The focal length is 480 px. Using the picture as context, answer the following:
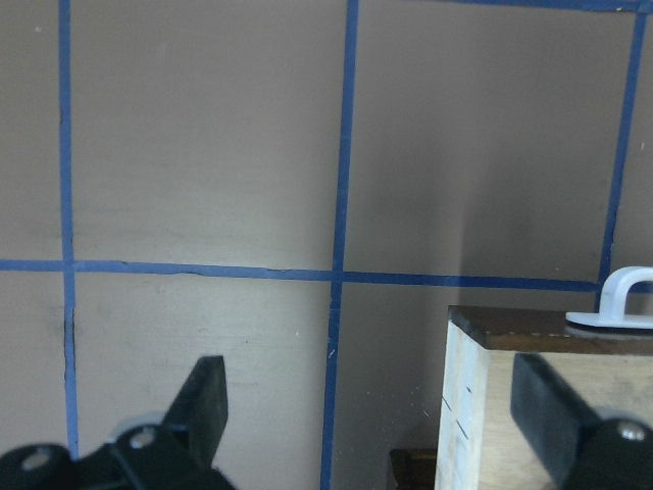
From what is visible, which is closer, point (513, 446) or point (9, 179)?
point (513, 446)

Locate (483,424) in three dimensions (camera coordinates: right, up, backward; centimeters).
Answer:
(8.3, -10.1, -26.7)

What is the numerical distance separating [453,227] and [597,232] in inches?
5.05

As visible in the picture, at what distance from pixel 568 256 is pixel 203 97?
34.7cm

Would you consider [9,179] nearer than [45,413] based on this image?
Yes

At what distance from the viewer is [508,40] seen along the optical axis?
1.310 ft

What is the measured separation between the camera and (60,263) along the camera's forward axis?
0.421 meters

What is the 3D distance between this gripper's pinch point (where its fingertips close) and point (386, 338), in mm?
280

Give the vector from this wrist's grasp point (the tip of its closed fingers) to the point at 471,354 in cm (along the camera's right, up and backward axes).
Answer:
(6.7, -2.5, -11.5)

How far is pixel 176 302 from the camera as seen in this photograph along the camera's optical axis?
427 millimetres

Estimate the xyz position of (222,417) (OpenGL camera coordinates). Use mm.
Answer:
(-33, -51, -140)

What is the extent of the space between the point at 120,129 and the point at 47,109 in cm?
6.4

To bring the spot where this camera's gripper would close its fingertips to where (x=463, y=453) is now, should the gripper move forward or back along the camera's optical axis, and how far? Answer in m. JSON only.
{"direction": "forward", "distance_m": 0.120}

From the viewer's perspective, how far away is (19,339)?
430 millimetres

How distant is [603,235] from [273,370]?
0.319 meters

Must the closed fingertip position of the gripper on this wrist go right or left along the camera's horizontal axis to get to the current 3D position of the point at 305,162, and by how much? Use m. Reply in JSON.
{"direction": "left", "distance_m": 0.037}

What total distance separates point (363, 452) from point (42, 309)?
32.1 centimetres

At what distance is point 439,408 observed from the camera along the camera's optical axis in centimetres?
44.3

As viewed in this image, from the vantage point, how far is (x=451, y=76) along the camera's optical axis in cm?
40.3

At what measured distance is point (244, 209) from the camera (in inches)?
16.37

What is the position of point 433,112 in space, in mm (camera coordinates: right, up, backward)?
(84, 111, -406)

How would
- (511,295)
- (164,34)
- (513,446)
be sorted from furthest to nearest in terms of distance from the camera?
1. (511,295)
2. (164,34)
3. (513,446)

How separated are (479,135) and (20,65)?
39.1 cm

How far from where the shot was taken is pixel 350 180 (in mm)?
413

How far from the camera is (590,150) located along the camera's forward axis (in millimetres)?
412

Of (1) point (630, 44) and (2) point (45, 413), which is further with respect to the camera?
(2) point (45, 413)

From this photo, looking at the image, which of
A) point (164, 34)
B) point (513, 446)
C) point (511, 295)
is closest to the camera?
point (513, 446)
